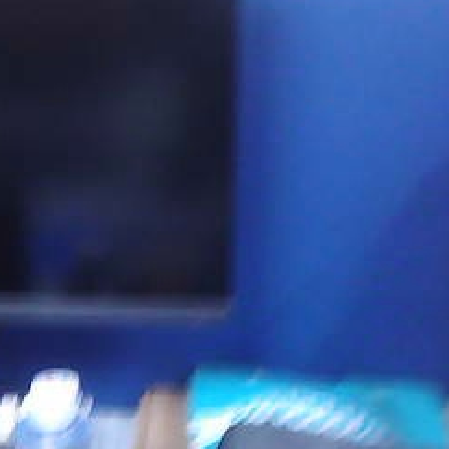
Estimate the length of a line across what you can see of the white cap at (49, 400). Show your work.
Physical size ≈ 3.8 cm
Opposite edges: (24, 400), (80, 400)
Apparent size = 80 − 24 = 56 px
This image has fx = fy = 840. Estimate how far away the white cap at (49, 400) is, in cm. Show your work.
Depth = focal length × physical size ÷ apparent size = 840 × 3.8 ÷ 56 = 57.0 cm
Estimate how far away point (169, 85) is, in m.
0.609
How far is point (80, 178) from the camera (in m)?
0.636
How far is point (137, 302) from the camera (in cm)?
66.8
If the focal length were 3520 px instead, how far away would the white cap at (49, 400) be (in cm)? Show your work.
Depth = focal length × physical size ÷ apparent size = 3520 × 3.8 ÷ 56 = 238.9 cm
